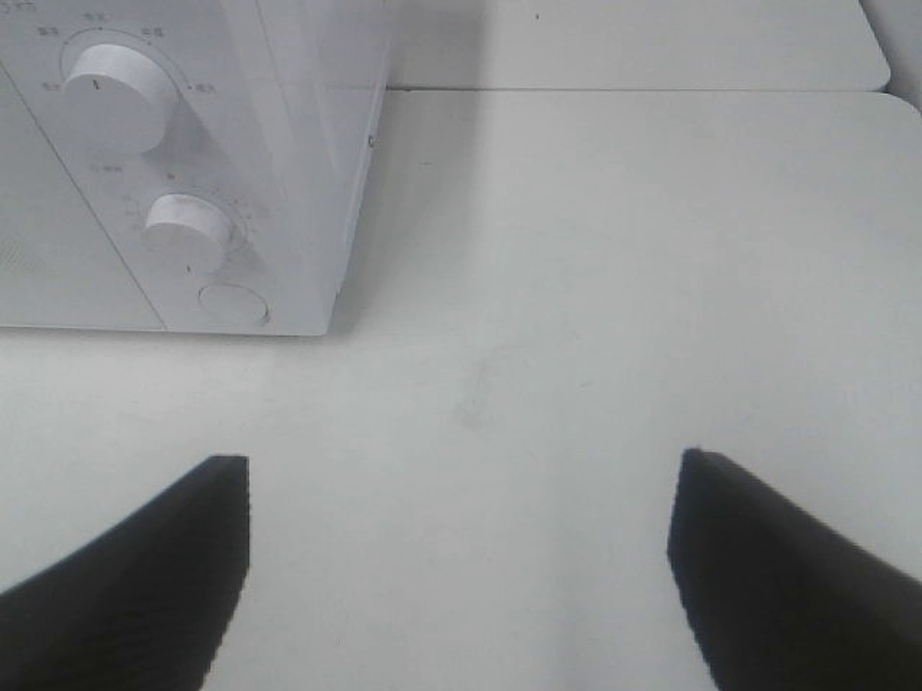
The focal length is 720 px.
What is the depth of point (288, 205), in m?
0.33
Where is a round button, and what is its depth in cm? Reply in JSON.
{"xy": [120, 94], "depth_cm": 26.0}
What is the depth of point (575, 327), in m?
0.42
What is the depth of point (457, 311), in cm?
43.4
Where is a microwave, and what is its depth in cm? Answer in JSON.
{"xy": [188, 143], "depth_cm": 29.9}
